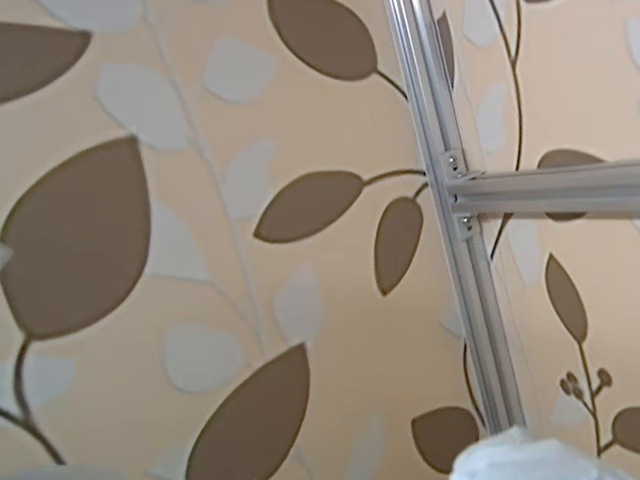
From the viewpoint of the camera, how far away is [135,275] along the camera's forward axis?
0.514 metres

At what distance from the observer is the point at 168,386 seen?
0.526 m

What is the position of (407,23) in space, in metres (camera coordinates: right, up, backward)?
(0.092, 0.207, -0.574)

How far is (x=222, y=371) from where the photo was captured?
0.541 m

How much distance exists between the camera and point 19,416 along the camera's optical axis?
49.1cm

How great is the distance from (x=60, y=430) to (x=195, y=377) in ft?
0.320

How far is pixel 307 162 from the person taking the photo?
0.562 m

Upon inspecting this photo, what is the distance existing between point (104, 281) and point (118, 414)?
10.0 cm

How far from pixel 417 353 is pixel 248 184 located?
0.243m

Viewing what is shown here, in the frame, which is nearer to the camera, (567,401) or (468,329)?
(567,401)

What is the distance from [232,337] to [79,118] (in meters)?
0.202

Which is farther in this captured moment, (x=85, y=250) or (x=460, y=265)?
(x=460, y=265)

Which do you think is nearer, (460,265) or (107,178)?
(107,178)

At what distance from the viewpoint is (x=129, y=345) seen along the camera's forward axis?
515mm

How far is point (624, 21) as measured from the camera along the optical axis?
36.2cm

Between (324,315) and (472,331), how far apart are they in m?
0.172

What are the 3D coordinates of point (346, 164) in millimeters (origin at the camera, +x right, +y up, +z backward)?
(32, 70, -577)

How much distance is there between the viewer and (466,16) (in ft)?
1.705

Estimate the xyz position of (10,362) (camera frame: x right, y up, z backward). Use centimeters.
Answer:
(-21.2, -8.3, -48.8)

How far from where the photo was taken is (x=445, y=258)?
0.623m

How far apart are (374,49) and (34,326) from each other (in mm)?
366
